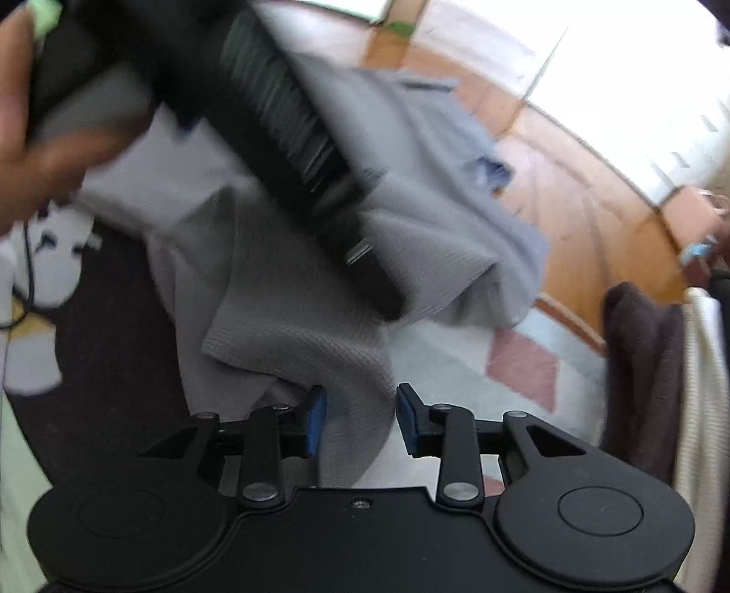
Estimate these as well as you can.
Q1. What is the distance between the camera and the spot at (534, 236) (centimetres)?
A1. 27

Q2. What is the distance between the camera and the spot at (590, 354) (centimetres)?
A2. 26

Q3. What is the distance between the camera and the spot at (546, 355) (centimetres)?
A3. 24

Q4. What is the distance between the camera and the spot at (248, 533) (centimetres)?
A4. 4

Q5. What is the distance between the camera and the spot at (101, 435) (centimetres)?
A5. 13

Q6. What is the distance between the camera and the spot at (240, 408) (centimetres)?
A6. 14

